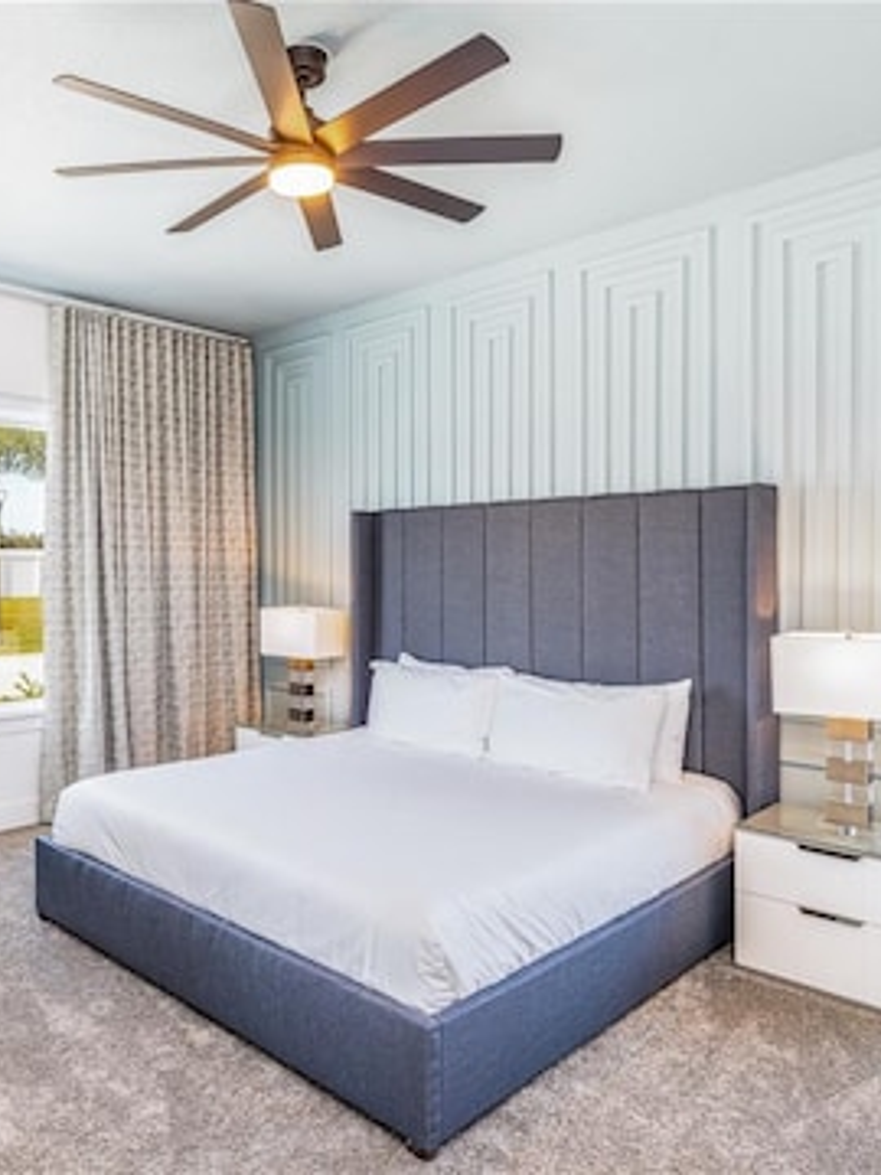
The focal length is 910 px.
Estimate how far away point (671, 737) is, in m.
3.389
